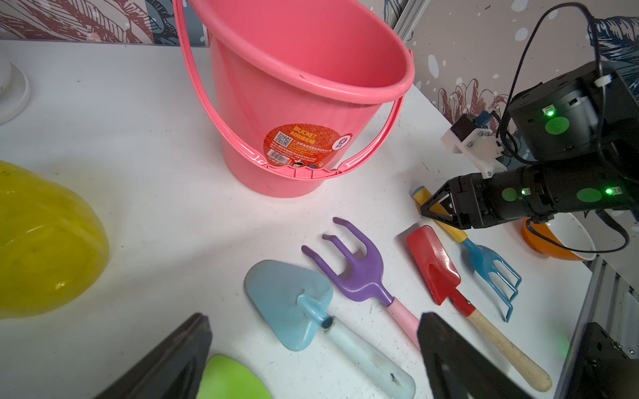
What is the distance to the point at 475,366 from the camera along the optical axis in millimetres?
65

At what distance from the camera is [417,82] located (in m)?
0.724

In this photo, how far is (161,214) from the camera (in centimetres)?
24.5

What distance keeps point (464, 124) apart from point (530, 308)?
11.62 inches

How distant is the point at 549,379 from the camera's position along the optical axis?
0.247 metres

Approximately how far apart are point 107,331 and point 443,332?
0.815 feet

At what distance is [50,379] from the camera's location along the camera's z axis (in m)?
0.162

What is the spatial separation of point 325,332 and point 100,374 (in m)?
0.180

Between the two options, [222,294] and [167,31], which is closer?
[222,294]

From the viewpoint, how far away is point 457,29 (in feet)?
1.966

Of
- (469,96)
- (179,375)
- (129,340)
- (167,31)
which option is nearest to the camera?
(179,375)

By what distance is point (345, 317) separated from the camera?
25.4 cm

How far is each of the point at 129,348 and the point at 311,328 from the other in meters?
0.152

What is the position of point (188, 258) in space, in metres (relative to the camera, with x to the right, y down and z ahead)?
(-0.131, 0.062, 0.232)

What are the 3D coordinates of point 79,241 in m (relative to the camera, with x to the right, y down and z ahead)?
(-0.171, 0.032, 0.163)

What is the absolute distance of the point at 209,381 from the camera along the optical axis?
0.179 metres

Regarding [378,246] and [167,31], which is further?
[167,31]

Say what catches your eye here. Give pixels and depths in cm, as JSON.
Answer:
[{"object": "light-blue shovel", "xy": [290, 304], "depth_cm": 21.9}, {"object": "green blade", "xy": [232, 379], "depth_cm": 18.4}]
